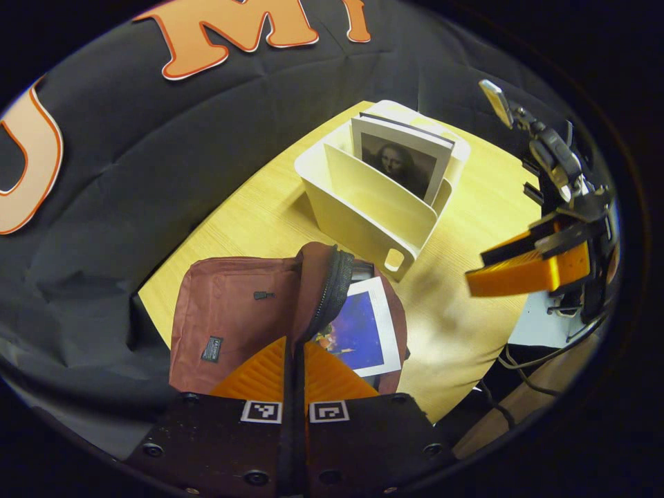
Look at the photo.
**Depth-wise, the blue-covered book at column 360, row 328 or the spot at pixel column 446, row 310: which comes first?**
blue-covered book at column 360, row 328

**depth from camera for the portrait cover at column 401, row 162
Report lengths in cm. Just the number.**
32.6

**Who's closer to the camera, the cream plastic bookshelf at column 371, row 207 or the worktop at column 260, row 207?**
cream plastic bookshelf

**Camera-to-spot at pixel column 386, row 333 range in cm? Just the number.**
30.8

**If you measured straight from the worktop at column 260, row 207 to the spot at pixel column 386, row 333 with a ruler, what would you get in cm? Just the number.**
44.0

